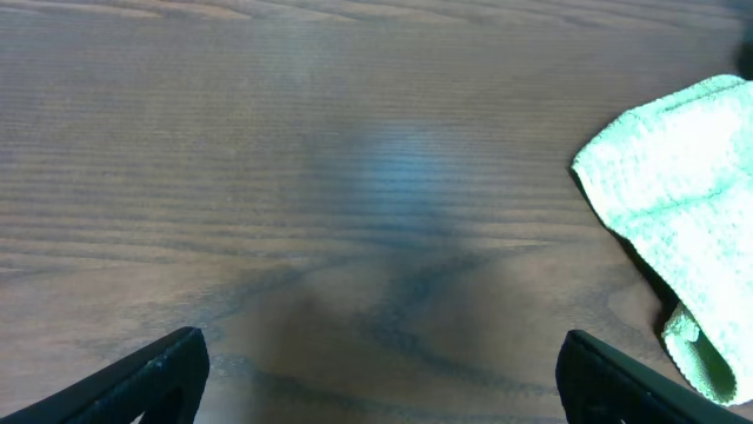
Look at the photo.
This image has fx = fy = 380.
What is the current distance between the fingertips and the cloth located at (662, 169)? Report lengths in centimetres.
Answer: 23.2cm
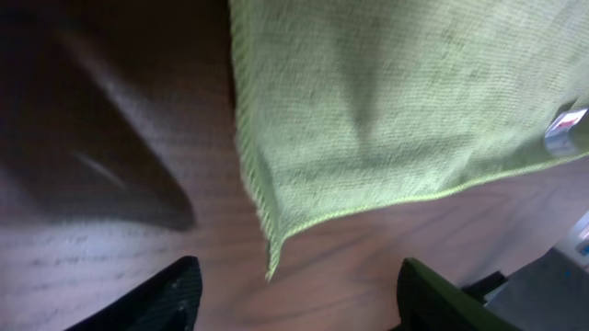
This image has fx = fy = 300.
What is the current distance between the fingertips and the cloth located at (403, 95)? Report lengths in centimetres.
Answer: 8.0cm
